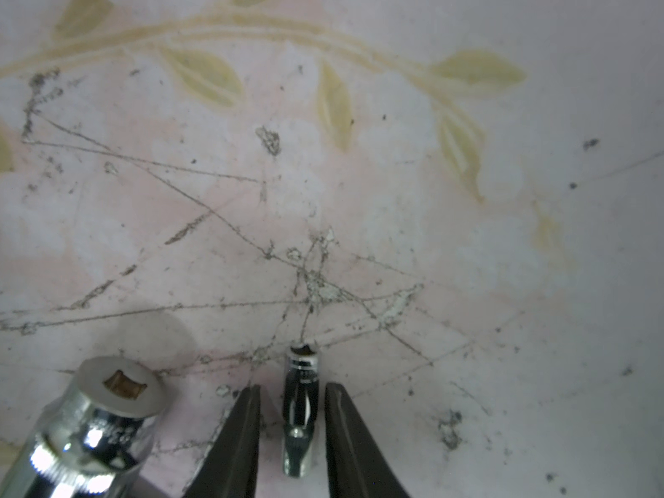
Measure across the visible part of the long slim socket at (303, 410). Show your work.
True size: about 1.1 cm
Opposite edges: (283, 409), (317, 411)
Size in pixels = sqrt((317 - 283)^2 + (411 - 409)^2) = 34 px
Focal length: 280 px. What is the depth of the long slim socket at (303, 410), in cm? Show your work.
Distance from the camera = focal length * true size / size in pixels = 280 * 1.1 / 34 = 9.1 cm
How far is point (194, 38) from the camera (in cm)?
9.2
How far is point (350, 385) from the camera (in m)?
0.10
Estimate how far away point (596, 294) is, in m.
0.10
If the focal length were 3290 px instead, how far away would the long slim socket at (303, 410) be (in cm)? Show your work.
Distance from the camera = focal length * true size / size in pixels = 3290 * 1.1 / 34 = 106.4 cm
